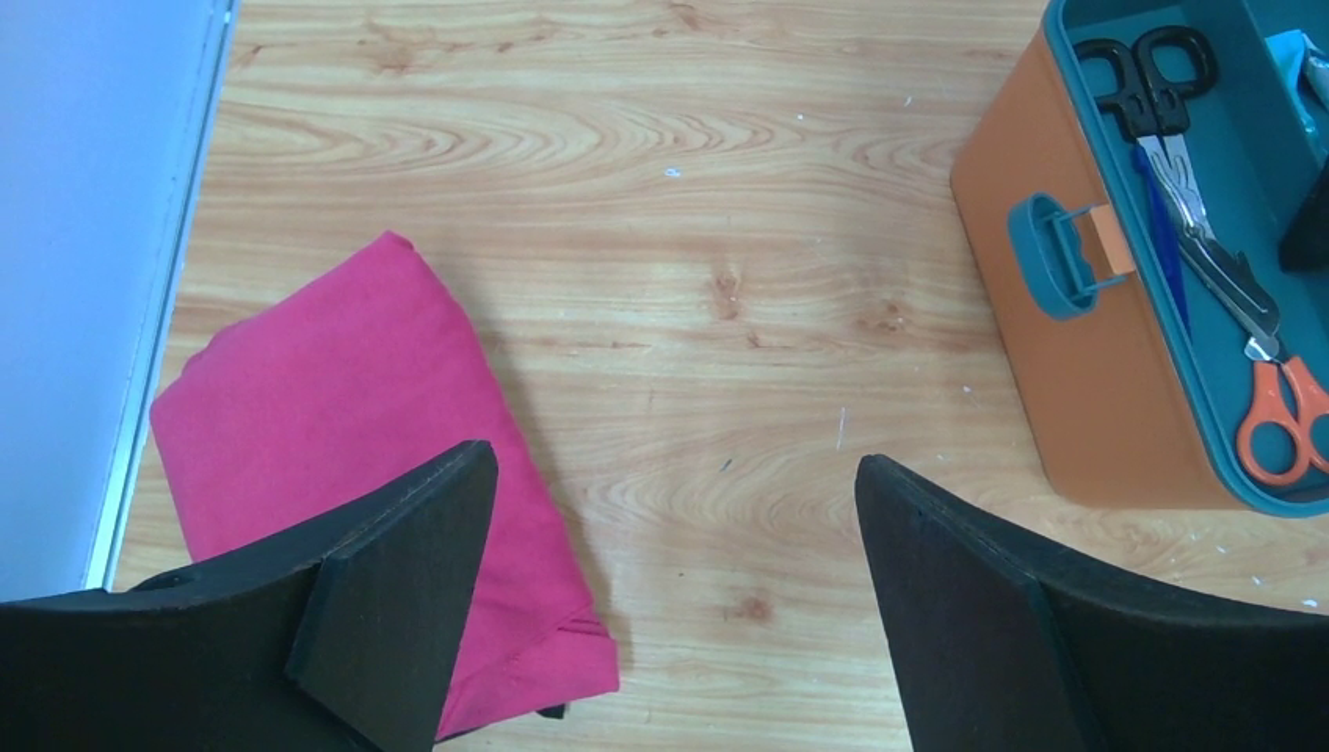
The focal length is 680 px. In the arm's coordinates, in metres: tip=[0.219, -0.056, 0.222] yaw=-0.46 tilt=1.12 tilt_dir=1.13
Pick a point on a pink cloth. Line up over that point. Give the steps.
Pink cloth: at (361, 472)
Going straight down, the gripper lands at: (692, 517)
Error right in the picture ~ -0.152 m
Error up in the picture ~ 0.015 m
Picture right, in the arm's axes = (cos(yaw), sin(yaw)) = (cos(-0.46), sin(-0.46)) = (0.896, -0.444)
Picture up, in the arm's axes = (-sin(yaw), cos(yaw)) = (0.444, 0.896)
Move = error right * picture right + error up * picture up = -0.152 * (0.896, -0.444) + 0.015 * (0.444, 0.896) = (-0.130, 0.081) m
Goal = tip + move = (0.219, -0.056) + (-0.130, 0.081) = (0.089, 0.025) m
Length of the move = sqrt((-0.130)**2 + 0.081**2) = 0.153 m
Lined up before moving (within 0.02 m)? 0.153 >= 0.02, so no
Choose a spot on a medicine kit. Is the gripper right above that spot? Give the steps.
Medicine kit: at (1083, 394)
Going straight down, the gripper lands at: (692, 517)
Error right in the picture ~ 0.173 m
Error up in the picture ~ 0.051 m
Picture right, in the arm's axes = (cos(yaw), sin(yaw)) = (cos(-0.46), sin(-0.46)) = (0.896, -0.444)
Picture up, in the arm's axes = (-sin(yaw), cos(yaw)) = (0.444, 0.896)
Move = error right * picture right + error up * picture up = 0.173 * (0.896, -0.444) + 0.051 * (0.444, 0.896) = (0.178, -0.031) m
Goal = tip + move = (0.219, -0.056) + (0.178, -0.031) = (0.397, -0.087) m
Length of the move = sqrt(0.178**2 + (-0.031)**2) = 0.181 m
Lined up (within 0.02 m)? 0.181 >= 0.02, so no
